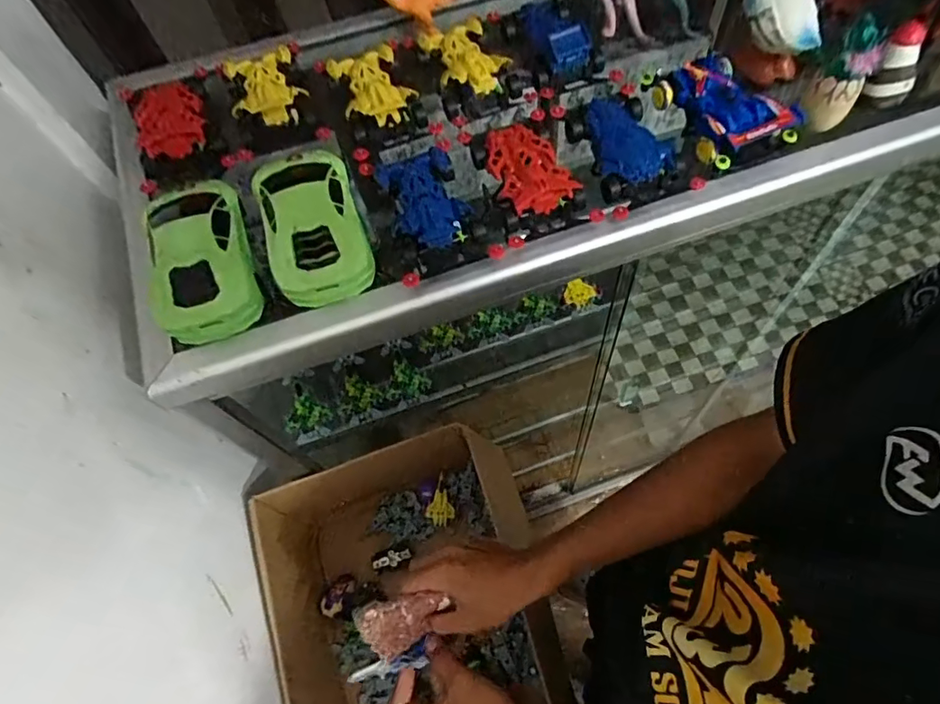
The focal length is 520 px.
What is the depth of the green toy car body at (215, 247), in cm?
43.7
